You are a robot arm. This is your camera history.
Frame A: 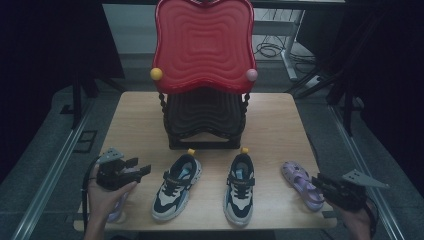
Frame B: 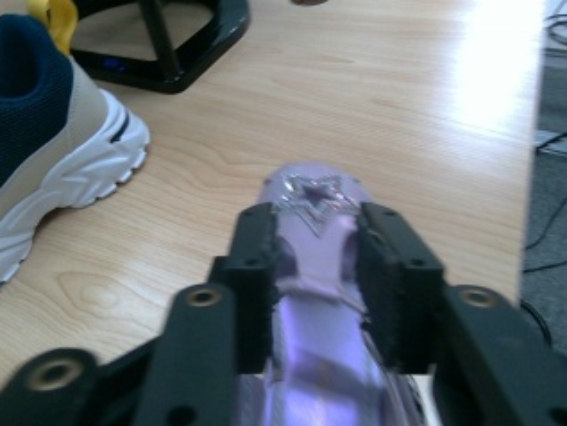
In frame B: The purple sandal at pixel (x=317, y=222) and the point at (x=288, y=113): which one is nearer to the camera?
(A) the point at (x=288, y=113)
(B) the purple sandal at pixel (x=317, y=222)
B
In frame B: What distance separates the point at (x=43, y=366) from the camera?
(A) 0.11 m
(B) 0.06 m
B
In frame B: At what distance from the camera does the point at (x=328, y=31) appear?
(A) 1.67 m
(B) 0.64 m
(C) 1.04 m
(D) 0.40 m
D
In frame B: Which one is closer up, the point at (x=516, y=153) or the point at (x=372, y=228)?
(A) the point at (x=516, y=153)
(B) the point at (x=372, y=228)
B
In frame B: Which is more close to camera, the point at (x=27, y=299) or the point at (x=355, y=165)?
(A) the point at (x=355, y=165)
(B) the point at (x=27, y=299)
B
